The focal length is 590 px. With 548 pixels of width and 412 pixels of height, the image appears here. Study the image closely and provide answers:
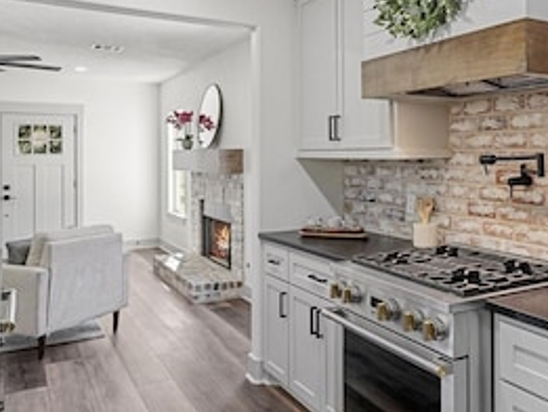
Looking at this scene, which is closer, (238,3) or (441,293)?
(441,293)

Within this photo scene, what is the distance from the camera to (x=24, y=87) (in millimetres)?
8121

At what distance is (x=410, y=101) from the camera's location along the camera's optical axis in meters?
2.72

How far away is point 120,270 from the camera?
4.76 m

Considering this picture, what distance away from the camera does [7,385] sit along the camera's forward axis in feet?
13.0

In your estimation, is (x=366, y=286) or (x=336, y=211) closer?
(x=366, y=286)

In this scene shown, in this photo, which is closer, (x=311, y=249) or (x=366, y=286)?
(x=366, y=286)

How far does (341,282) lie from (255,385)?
1.36m

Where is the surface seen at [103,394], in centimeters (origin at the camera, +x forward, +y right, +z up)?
(372, -95, -108)

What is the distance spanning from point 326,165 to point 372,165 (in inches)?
14.2

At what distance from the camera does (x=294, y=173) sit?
3.67m

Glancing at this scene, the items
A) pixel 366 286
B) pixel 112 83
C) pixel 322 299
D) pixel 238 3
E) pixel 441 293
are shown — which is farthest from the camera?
pixel 112 83

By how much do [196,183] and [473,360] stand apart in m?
5.62

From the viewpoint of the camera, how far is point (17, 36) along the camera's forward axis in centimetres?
570

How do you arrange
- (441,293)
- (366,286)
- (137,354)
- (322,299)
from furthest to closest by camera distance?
(137,354) → (322,299) → (366,286) → (441,293)

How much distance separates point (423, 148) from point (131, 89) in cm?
676

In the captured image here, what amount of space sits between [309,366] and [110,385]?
1.40 meters

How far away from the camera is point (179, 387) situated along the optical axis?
373 cm

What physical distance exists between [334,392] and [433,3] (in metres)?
1.74

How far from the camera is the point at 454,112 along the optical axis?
278cm

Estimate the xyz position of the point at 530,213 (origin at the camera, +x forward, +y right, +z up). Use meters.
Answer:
(2.37, 1.10, -0.03)

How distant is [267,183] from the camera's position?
11.8ft

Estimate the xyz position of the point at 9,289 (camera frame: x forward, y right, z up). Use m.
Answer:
(4.32, -1.73, -0.53)
